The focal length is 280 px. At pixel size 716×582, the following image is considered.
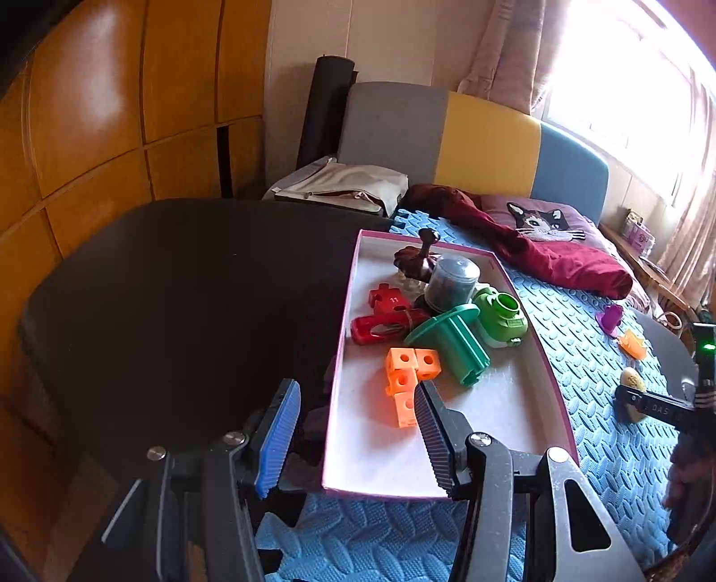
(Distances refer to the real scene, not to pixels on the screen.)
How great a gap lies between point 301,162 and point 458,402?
1.146 m

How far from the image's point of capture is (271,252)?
14.80 inches

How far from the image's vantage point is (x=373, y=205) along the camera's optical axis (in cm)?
56.0

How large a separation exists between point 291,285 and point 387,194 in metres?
0.412

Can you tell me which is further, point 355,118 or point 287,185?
point 355,118

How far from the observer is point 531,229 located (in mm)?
663

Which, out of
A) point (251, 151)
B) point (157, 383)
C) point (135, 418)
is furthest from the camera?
point (251, 151)

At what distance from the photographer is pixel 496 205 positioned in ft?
2.549

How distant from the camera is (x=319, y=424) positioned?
186 millimetres

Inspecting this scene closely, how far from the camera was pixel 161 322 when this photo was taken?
25.9 cm

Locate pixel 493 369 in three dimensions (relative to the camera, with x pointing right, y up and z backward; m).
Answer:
(0.128, -0.053, -0.229)

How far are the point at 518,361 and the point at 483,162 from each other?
2.849 feet

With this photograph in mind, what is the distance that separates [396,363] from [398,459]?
2.77 inches

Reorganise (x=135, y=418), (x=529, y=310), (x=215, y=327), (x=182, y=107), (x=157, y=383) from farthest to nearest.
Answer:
(x=182, y=107)
(x=529, y=310)
(x=215, y=327)
(x=157, y=383)
(x=135, y=418)

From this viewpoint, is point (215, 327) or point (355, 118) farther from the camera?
point (355, 118)

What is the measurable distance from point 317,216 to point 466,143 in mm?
705

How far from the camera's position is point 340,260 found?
1.209 ft

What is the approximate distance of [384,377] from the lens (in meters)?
0.215

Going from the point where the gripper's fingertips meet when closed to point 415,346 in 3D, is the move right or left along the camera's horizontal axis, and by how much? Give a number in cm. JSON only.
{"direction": "right", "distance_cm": 5.2}

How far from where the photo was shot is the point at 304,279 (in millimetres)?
332

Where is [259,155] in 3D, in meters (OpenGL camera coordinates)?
(-0.492, 0.804, -1.175)

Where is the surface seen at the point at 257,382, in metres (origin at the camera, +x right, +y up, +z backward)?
(-0.084, -0.059, -0.218)

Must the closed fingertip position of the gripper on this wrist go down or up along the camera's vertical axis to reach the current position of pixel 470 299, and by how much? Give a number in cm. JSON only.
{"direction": "up", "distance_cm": 4.9}

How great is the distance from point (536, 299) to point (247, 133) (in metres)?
1.319

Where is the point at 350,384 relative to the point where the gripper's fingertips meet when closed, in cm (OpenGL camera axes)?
(-0.4, -2.1, -7.7)

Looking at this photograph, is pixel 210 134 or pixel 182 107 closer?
pixel 182 107

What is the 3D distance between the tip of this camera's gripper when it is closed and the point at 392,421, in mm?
76
